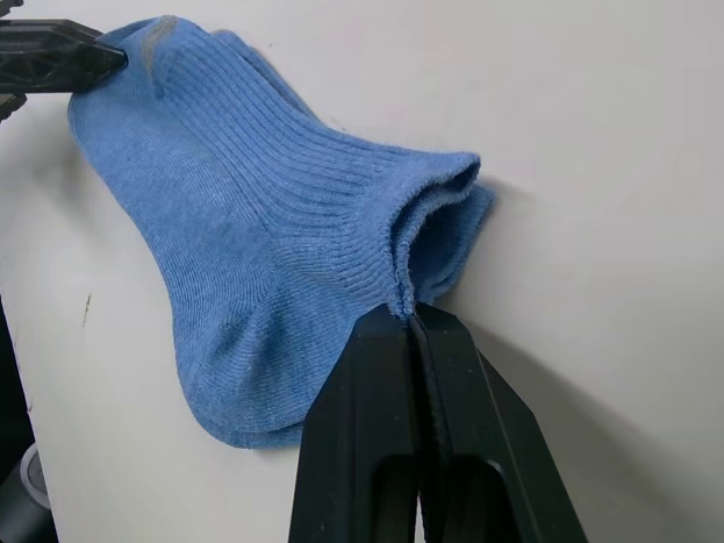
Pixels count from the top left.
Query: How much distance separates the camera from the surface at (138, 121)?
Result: Approximately 7.4 in
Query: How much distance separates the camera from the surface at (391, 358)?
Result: Approximately 2.8 in
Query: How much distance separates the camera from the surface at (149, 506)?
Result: Approximately 5.5 in
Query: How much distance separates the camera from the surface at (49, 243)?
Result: Approximately 9.0 in
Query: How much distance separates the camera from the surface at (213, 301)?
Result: Approximately 5.3 in
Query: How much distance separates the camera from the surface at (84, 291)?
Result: Approximately 7.8 in
